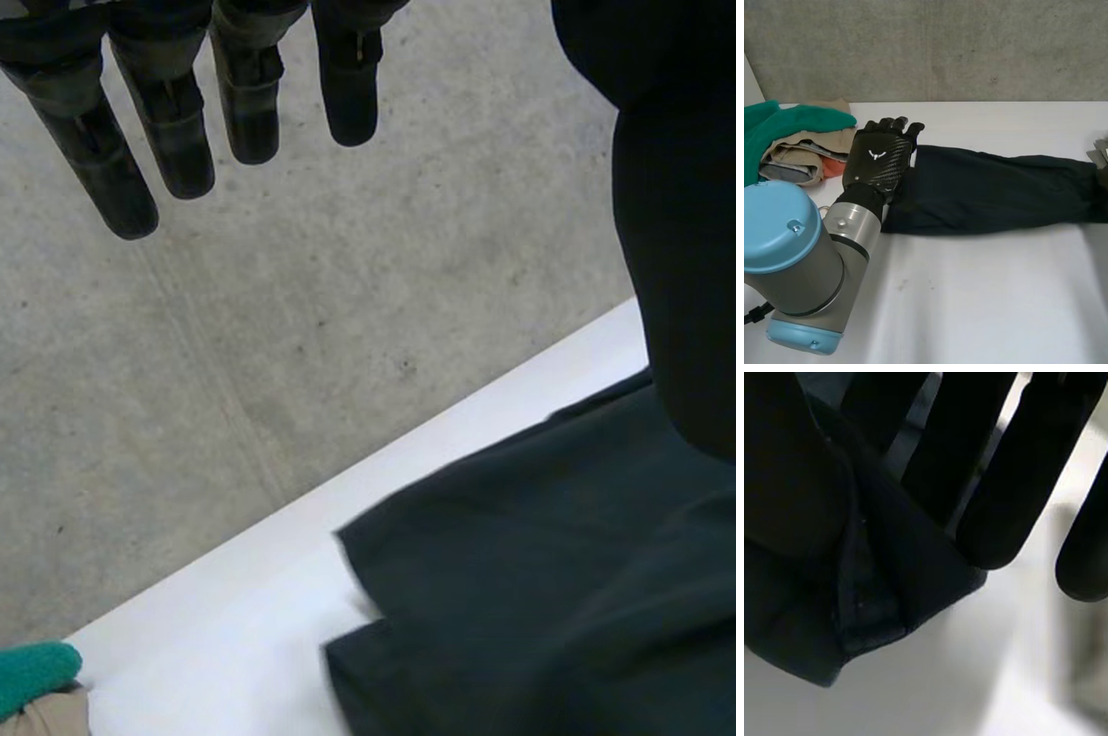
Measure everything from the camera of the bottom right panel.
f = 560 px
the surface at [991, 632] camera depth: 228 mm
the surface at [1080, 645] camera depth: 255 mm
the surface at [986, 637] camera depth: 223 mm
the surface at [791, 697] camera depth: 155 mm
the surface at [1051, 532] camera depth: 330 mm
the surface at [888, 718] camera depth: 168 mm
